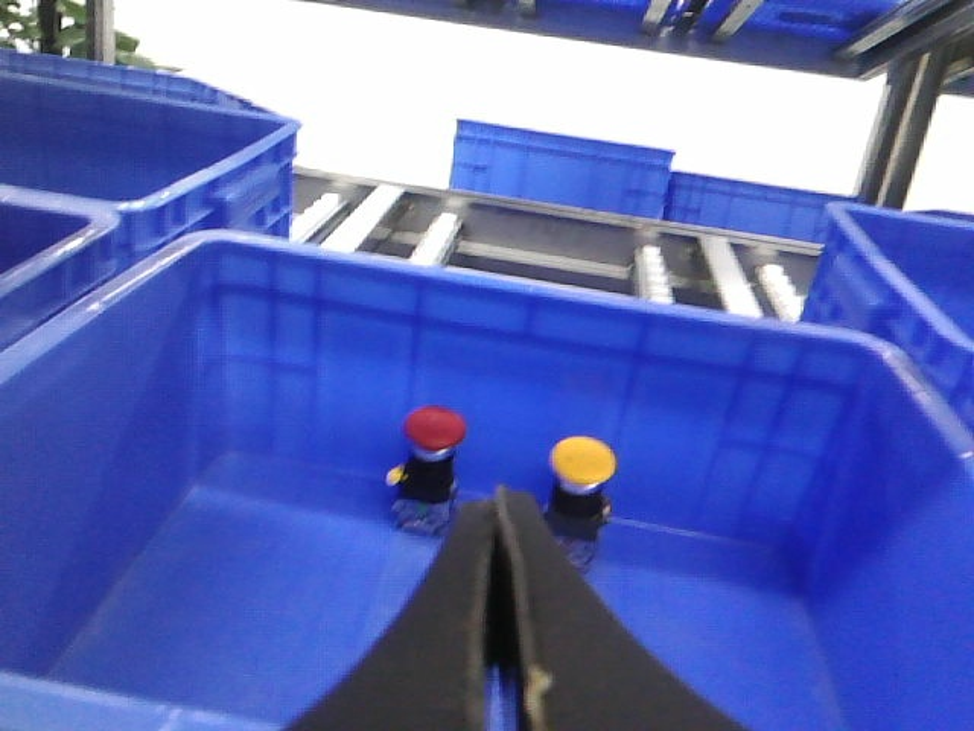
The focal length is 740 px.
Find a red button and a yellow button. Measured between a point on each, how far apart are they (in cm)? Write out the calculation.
Red button: at (434, 427), depth ≈ 43.6 cm
Yellow button: at (583, 460), depth ≈ 42.4 cm
Difference across the image ≈ 8.8 cm
Depth difference = 43.6 − 42.4 = 1.2 cm
Distance = √(difference across the image² + depth difference²) = √(8.8² + 1.2²) = 8.9 cm
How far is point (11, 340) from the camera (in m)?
0.35
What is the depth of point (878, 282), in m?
0.54
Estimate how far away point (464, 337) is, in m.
0.45
